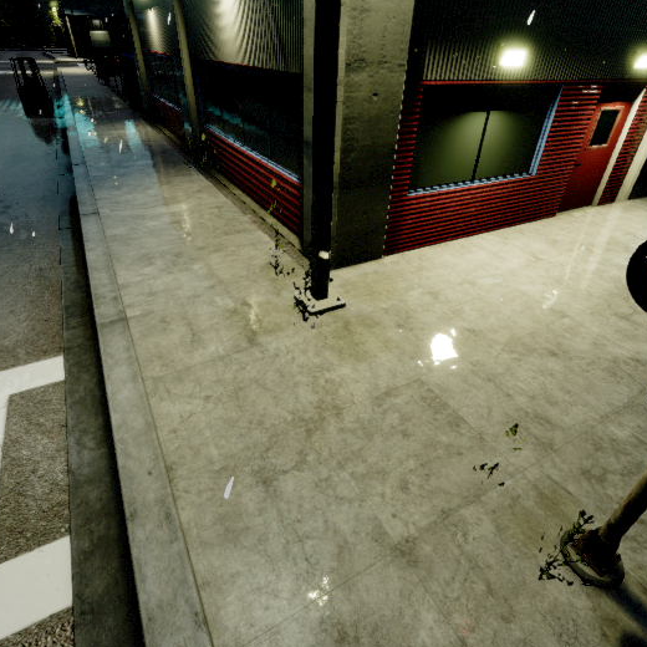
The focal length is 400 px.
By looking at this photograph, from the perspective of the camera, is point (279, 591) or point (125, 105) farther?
point (125, 105)

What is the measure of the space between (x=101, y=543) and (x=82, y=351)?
7.99ft

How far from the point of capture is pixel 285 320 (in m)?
4.92

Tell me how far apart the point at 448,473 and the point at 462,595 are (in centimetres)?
87

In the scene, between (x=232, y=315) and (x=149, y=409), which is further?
(x=232, y=315)

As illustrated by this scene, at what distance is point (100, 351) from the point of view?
4.32 m

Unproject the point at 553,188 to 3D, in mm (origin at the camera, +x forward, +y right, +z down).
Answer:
(8033, 4669, -2748)

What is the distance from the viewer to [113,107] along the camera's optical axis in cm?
1921

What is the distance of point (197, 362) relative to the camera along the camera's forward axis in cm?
423

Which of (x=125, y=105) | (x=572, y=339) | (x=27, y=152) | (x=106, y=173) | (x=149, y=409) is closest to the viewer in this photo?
(x=149, y=409)

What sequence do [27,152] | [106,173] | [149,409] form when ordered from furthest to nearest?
1. [27,152]
2. [106,173]
3. [149,409]

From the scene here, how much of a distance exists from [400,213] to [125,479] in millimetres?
5227

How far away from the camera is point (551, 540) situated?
283 centimetres

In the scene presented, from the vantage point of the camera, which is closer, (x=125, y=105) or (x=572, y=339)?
(x=572, y=339)

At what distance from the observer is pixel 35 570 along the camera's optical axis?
9.24ft

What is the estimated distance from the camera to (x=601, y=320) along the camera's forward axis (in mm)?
5132

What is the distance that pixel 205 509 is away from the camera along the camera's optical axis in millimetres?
2932

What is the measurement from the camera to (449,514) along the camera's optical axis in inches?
116

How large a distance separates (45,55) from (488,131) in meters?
94.9

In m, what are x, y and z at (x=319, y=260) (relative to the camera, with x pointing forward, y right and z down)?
(4.82, -0.05, -0.76)

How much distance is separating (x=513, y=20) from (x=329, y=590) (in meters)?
7.18

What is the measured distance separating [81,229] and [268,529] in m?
7.05

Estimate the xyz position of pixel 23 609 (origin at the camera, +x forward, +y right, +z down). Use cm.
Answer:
(263, -195, 185)
